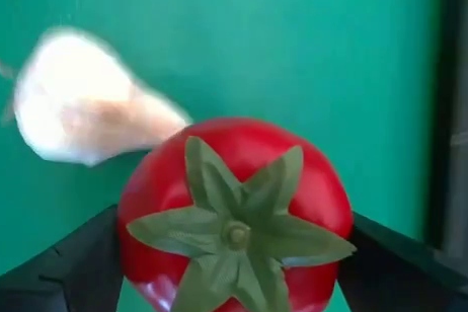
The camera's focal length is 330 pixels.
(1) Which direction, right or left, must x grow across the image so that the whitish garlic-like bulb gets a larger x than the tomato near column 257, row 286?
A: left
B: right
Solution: A
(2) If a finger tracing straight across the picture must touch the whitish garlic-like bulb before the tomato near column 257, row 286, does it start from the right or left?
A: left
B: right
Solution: A
